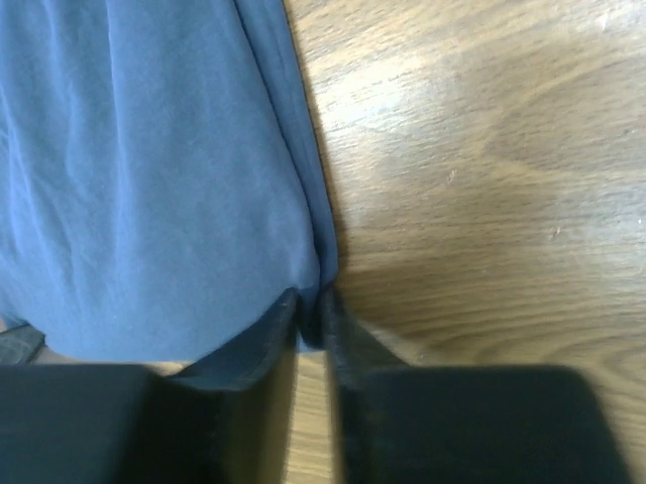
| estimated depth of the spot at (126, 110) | 14.1 centimetres |
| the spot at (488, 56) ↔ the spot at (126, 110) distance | 12.0 centimetres |
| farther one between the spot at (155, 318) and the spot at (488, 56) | the spot at (155, 318) |
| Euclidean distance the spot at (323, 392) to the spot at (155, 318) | 7.9 centimetres |
